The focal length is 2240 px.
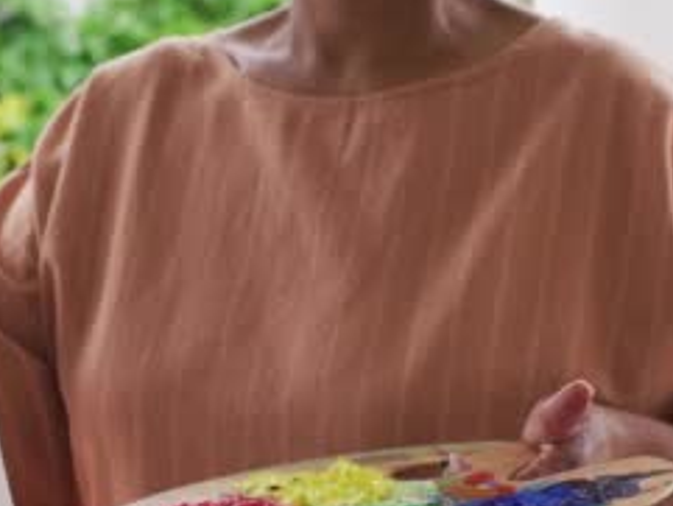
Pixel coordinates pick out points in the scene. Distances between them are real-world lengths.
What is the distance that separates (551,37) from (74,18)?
3417 mm

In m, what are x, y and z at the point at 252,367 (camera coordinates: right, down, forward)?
(-0.07, 0.09, 1.82)

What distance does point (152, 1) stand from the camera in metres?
5.29

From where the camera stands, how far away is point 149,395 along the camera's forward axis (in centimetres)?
184

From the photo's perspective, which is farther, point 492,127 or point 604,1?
point 604,1

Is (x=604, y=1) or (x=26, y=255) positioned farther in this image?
(x=604, y=1)

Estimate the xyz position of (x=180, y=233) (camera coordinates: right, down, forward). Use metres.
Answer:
(-0.13, -0.02, 1.91)

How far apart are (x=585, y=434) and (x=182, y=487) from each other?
1.01 ft

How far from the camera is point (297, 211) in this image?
74.0 inches

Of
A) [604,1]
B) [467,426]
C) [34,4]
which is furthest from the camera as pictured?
[34,4]

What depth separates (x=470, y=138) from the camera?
1.85m

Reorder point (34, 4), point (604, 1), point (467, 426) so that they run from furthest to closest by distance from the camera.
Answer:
1. point (34, 4)
2. point (604, 1)
3. point (467, 426)

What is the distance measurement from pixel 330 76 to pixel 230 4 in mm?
3431

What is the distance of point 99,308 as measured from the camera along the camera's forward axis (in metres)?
1.90

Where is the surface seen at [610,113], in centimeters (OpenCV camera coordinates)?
(22, -11, 180)

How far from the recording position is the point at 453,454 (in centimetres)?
166

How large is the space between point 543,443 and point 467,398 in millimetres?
147

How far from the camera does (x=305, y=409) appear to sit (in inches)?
70.2

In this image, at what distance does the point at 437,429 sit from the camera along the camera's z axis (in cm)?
176

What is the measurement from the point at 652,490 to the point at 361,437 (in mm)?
319

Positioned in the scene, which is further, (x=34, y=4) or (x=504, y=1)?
(x=34, y=4)

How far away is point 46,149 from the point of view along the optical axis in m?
1.99

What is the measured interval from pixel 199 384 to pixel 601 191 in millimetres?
360
